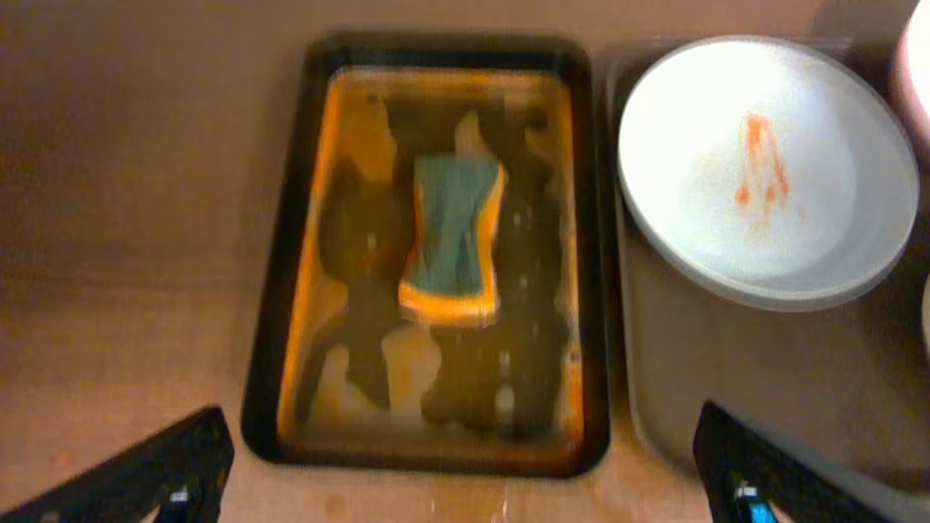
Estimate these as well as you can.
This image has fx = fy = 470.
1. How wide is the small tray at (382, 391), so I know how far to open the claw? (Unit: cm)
20.3 centimeters
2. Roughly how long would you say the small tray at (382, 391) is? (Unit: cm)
29.3 centimeters
